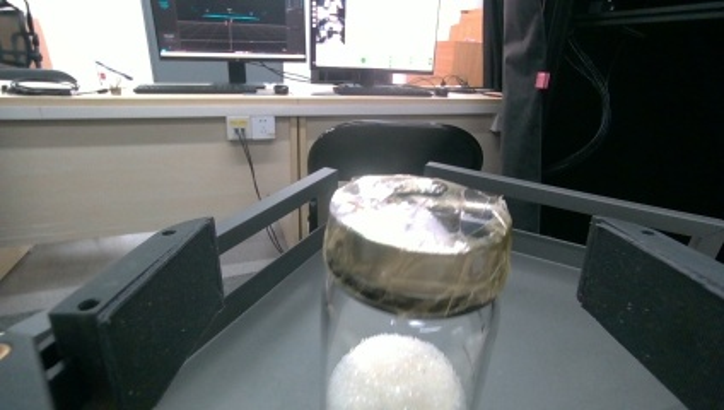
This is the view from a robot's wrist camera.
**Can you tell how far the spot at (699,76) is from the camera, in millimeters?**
1125 millimeters

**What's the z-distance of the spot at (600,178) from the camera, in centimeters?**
139.0 centimeters

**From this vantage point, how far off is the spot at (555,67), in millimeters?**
1350 millimeters

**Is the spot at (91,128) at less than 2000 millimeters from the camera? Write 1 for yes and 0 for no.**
1

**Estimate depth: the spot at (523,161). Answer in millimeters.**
1457 millimeters

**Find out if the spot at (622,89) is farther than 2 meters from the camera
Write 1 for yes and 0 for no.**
0

